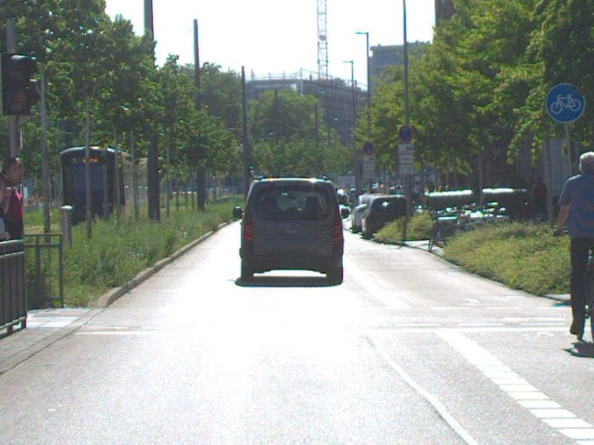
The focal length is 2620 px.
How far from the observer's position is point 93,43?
50.4 metres

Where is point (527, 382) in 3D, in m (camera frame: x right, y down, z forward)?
(1.75, 1.21, 19.92)

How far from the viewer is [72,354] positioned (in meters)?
23.6

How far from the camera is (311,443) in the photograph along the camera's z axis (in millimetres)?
15185

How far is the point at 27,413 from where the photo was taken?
17433 mm

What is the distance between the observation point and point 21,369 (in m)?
21.0

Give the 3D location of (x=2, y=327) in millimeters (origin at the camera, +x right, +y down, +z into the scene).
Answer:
(-2732, 963, 24357)

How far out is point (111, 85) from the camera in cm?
5050

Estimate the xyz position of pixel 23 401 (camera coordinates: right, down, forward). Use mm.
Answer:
(-1883, 1228, 18044)

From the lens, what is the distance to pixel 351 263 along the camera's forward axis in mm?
44958

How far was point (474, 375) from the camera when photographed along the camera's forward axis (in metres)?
20.5

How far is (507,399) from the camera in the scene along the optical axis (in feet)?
60.6
